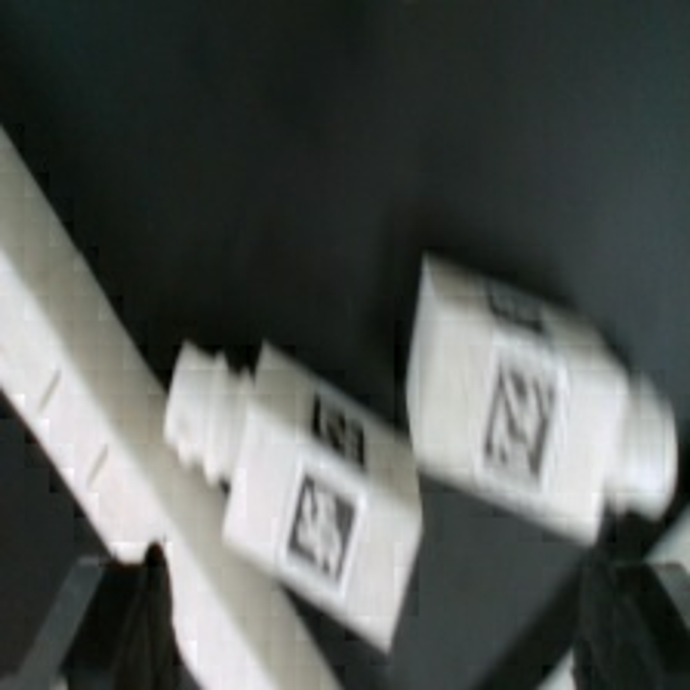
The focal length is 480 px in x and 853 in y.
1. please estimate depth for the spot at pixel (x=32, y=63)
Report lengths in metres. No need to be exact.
Approximately 0.17 metres.
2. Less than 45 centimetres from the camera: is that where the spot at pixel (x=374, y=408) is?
yes
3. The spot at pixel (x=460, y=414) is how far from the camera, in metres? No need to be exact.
0.16 metres, roughly.
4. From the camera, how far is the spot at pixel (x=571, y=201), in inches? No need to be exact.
Looks like 7 inches.
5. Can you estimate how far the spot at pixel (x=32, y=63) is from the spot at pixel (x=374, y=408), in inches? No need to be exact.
~5 inches
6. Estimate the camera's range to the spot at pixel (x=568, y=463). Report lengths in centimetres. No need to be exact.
It's 16 centimetres away.
